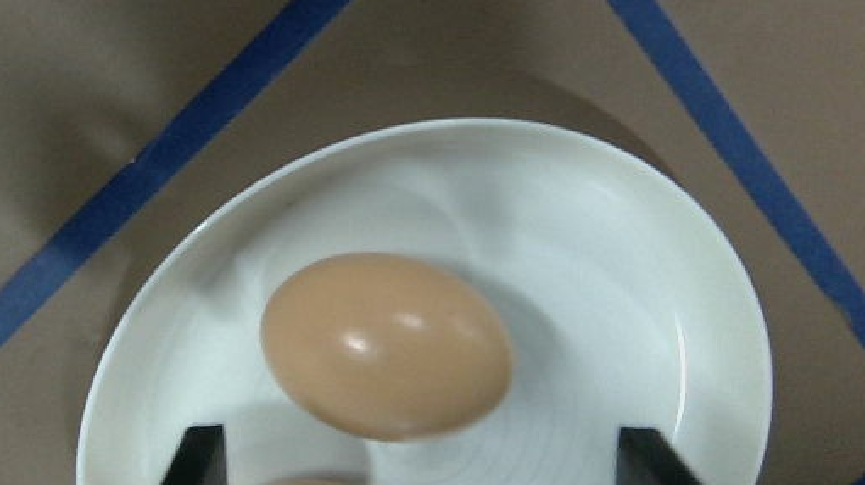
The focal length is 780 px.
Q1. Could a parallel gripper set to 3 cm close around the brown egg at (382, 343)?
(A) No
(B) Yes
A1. A

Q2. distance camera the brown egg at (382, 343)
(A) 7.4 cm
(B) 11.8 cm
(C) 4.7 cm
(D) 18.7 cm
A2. D

